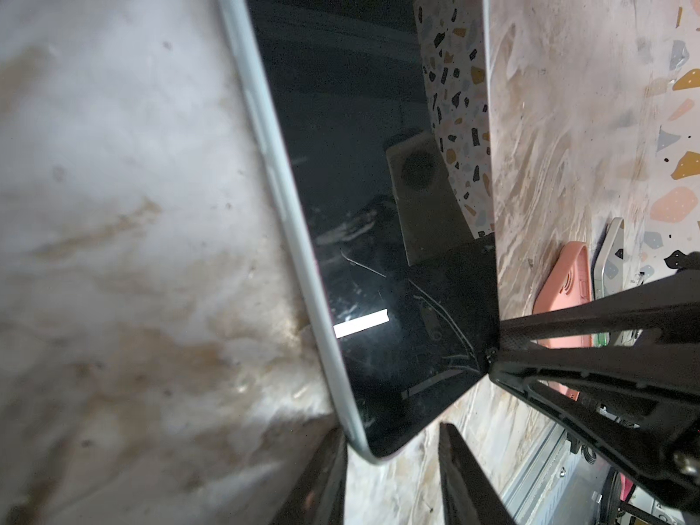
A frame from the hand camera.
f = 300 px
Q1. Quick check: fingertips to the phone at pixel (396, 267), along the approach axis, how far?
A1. approximately 22 millimeters

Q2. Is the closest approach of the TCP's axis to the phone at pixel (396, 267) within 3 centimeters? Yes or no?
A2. no

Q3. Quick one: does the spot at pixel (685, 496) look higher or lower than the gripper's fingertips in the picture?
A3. lower

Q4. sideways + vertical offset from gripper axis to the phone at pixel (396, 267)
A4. 2 millimeters right, 48 millimeters up

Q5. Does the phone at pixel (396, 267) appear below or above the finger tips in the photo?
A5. above

